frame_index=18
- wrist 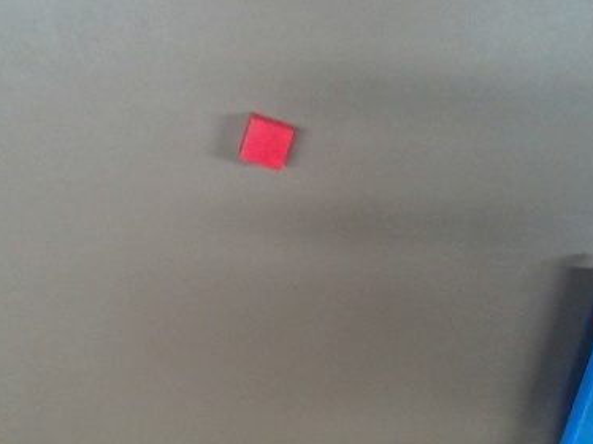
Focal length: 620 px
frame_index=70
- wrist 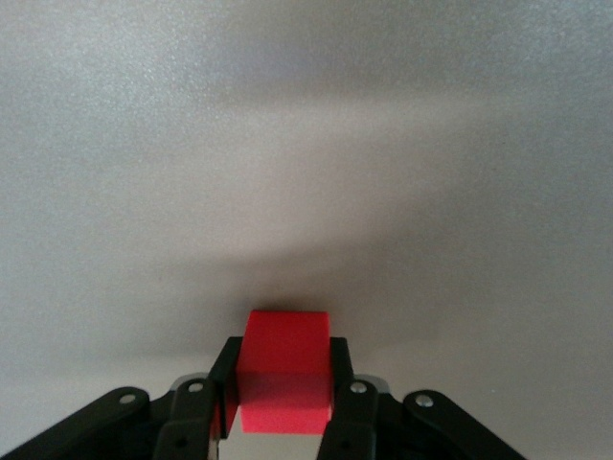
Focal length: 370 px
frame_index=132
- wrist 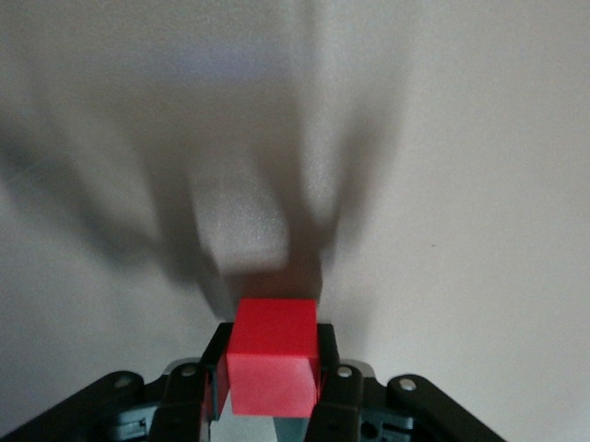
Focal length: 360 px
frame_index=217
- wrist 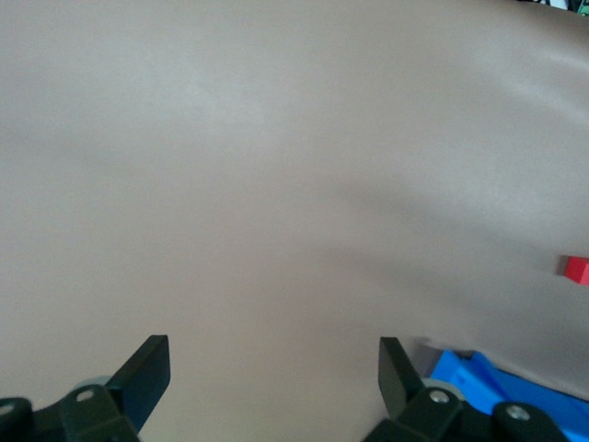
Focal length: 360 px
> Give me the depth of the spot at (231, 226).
0.559m
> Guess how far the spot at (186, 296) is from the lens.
0.586m
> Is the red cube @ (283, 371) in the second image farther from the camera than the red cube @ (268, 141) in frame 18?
no
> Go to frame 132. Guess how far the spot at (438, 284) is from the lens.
0.173m
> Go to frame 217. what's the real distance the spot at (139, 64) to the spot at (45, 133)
0.182m
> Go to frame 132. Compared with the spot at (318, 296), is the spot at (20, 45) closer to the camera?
yes
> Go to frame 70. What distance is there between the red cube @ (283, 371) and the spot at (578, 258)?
0.121m
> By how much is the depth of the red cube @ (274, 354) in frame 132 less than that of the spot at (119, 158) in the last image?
0.412m
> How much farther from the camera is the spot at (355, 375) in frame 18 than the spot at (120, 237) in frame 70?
0.446m
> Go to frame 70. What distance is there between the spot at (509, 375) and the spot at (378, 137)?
0.126m
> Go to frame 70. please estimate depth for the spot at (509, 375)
0.169m
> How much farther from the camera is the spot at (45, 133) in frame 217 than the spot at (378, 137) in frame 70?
0.411m
